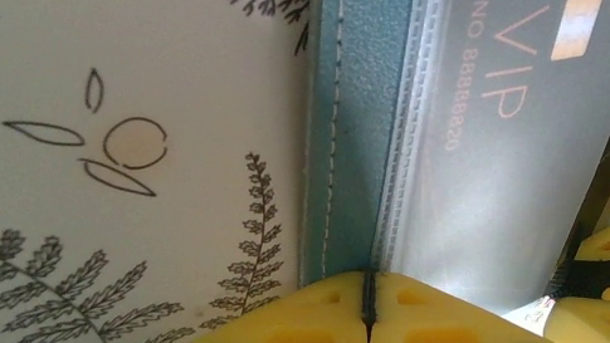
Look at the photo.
* **side shift to align with the thin credit card seen at (542, 44) (metres):** right: 0.028
* **the thin credit card seen at (542, 44) offset from the gripper tips along pointing direction (metres):** 0.008
